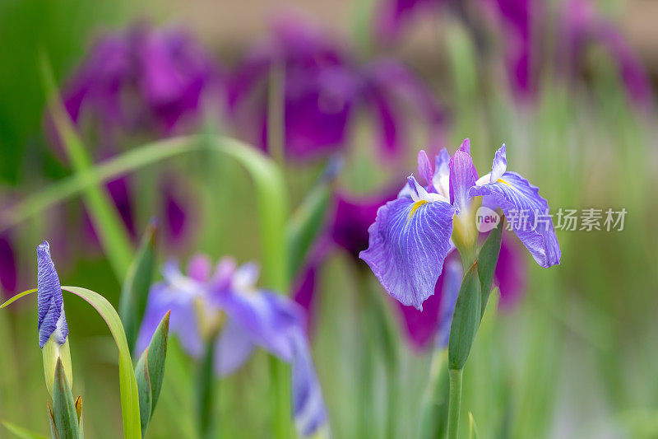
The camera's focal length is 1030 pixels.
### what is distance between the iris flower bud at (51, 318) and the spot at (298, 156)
47.1 centimetres

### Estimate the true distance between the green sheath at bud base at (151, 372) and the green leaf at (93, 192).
19.7 centimetres

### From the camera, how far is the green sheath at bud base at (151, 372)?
50.2 centimetres

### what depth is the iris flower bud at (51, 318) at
46.9 centimetres

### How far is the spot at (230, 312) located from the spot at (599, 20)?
50.0 centimetres

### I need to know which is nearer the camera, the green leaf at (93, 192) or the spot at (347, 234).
the green leaf at (93, 192)

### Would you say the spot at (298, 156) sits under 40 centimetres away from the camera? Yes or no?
no

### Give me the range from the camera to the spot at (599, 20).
96.4 centimetres

